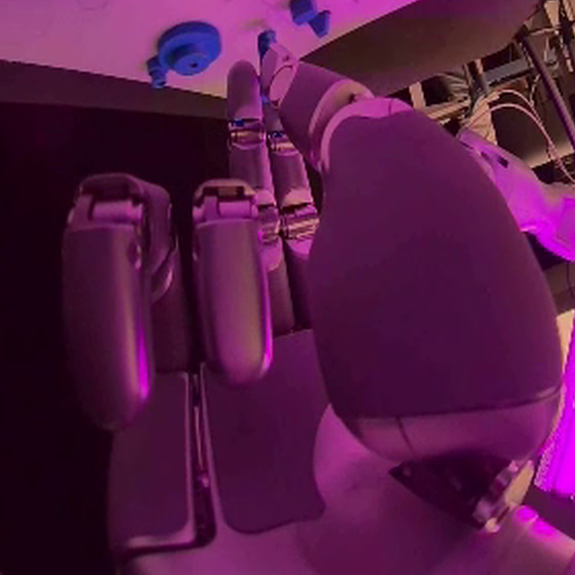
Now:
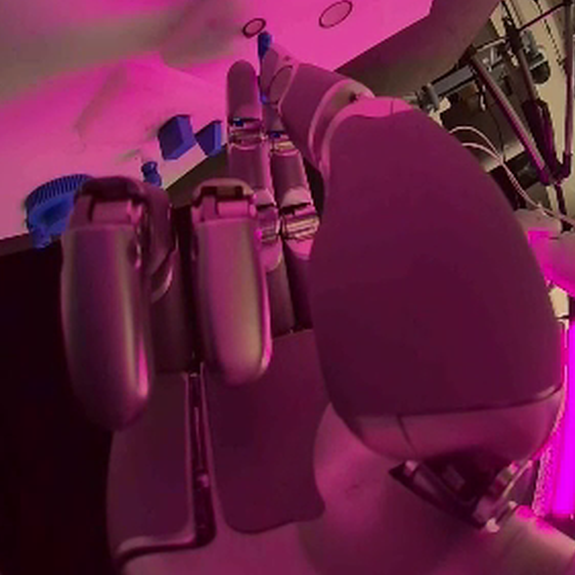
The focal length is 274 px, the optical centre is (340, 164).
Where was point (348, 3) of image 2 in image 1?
out of view
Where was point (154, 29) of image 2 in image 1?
out of view
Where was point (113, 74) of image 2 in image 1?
out of view
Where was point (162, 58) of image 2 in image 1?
out of view
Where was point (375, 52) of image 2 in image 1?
out of view
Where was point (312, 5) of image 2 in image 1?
out of view
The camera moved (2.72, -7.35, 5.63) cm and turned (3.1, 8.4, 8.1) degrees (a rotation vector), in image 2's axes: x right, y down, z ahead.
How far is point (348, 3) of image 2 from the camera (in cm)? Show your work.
In image 1: out of view, so can't triangulate
Estimated depth ≈ 15.4 cm
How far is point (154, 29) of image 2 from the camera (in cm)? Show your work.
In image 1: out of view, so can't triangulate
Estimated depth ≈ 9.2 cm
